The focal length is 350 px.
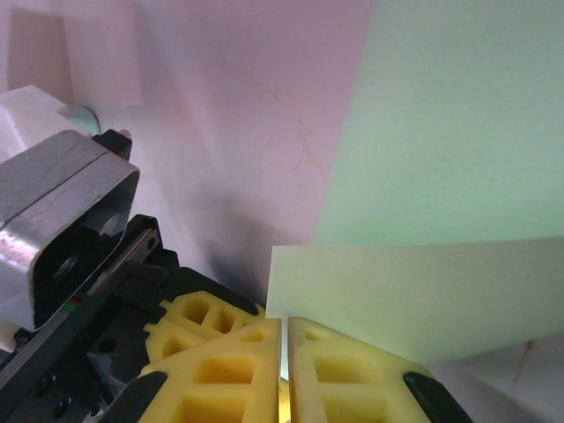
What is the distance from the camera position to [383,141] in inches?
3.73

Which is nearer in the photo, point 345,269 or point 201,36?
point 345,269

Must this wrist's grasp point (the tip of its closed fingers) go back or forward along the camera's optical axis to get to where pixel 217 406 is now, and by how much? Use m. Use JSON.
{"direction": "back", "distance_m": 0.034}

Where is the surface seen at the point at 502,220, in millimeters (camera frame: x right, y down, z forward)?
(48, 2, 73)

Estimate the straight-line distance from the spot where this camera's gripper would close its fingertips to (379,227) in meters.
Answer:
0.040

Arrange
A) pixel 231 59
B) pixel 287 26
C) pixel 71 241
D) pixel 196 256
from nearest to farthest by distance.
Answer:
pixel 71 241 → pixel 287 26 → pixel 231 59 → pixel 196 256

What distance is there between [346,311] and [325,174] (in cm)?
4.9

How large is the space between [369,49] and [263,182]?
0.227 feet

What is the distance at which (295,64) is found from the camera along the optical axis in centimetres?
11.9

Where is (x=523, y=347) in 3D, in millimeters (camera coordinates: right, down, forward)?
(52, 29, 73)

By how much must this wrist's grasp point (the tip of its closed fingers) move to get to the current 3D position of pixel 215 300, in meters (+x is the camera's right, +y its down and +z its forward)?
(-0.028, 0.003, 0.050)

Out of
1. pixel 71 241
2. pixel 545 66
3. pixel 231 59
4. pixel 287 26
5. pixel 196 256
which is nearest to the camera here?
pixel 545 66

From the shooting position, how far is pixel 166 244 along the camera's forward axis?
0.274m

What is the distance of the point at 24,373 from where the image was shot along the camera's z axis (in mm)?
105

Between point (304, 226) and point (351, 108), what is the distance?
4.6 cm

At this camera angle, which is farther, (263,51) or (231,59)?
(231,59)

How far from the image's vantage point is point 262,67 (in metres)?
0.135

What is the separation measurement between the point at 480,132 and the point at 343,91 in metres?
0.043

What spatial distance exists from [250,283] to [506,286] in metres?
0.117

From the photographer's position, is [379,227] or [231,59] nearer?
[379,227]

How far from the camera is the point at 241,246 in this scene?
0.558 ft

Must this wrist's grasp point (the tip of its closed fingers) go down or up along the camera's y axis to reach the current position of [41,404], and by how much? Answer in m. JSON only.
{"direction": "down", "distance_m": 0.026}

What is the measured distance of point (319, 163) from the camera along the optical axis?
4.60 inches

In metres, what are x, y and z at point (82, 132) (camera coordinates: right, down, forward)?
(-0.060, -0.024, 0.104)

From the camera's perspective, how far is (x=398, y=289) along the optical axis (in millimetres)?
77

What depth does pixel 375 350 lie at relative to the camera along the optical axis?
0.072 metres
